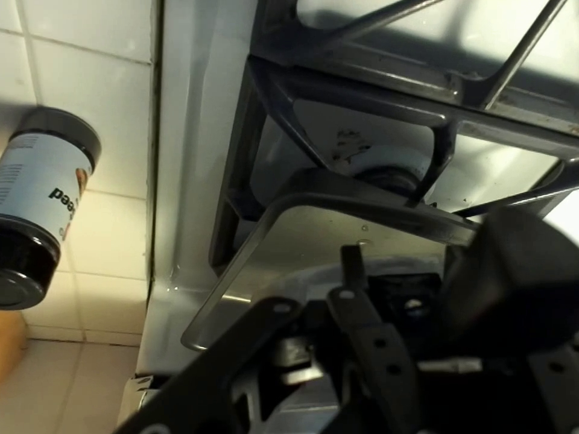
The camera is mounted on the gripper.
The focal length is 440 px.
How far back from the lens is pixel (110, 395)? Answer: 47.7 centimeters.
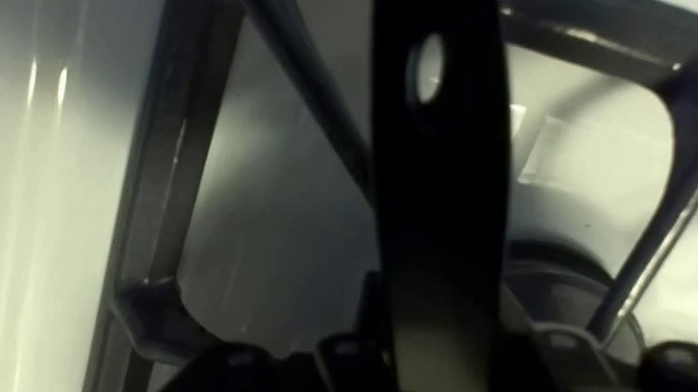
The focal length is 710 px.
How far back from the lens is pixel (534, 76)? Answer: 20.7 centimeters.
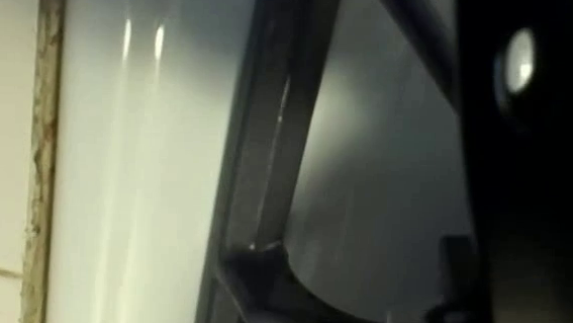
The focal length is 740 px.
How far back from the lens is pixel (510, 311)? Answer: 11.8 centimeters.
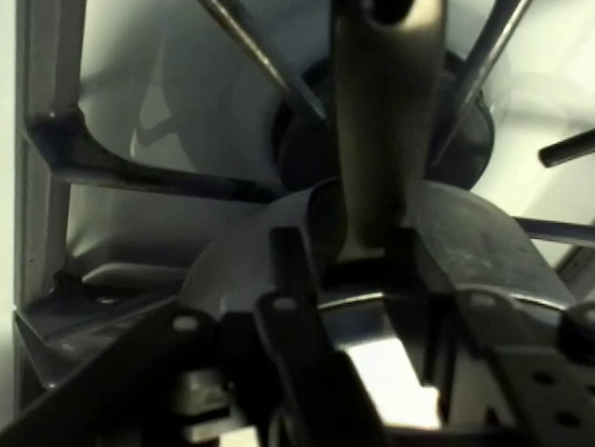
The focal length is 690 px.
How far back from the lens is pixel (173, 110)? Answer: 25.0 centimeters.
